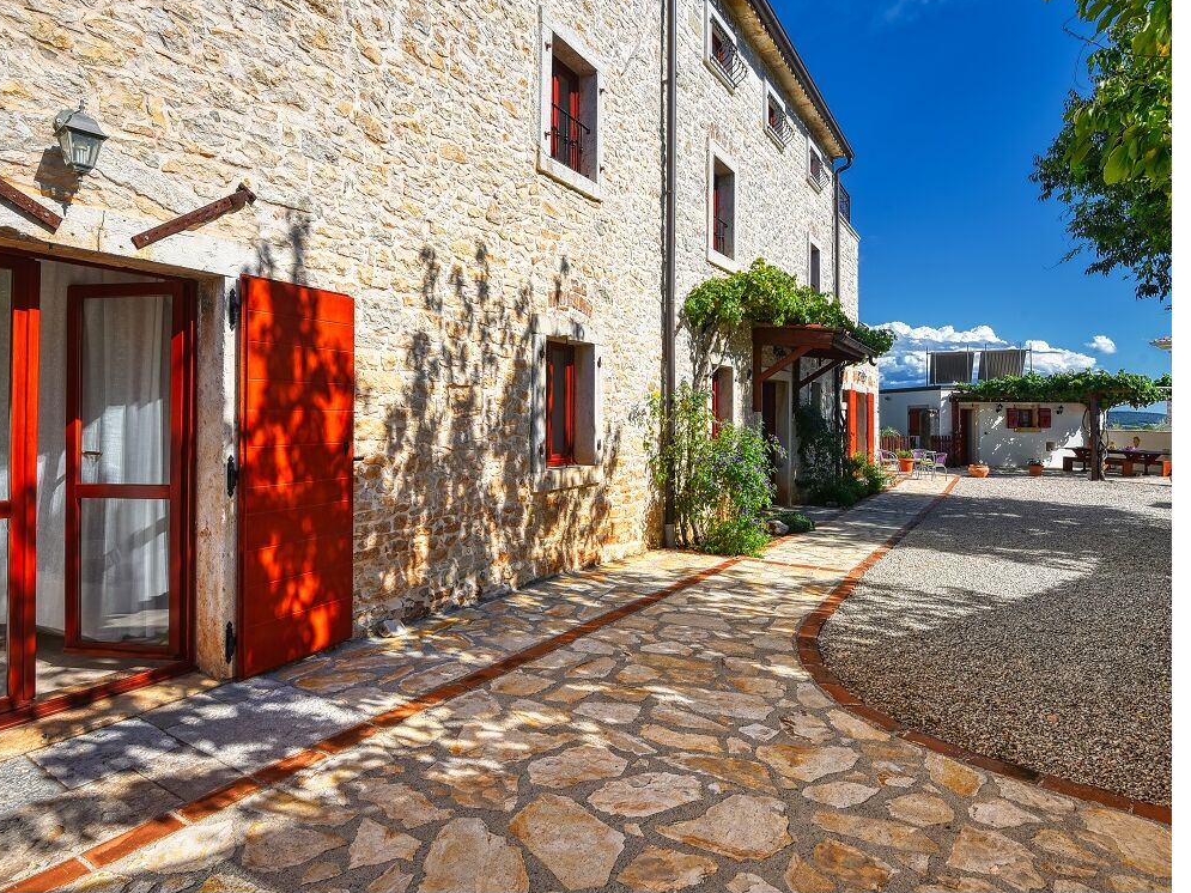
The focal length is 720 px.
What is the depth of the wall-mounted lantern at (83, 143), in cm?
297.9
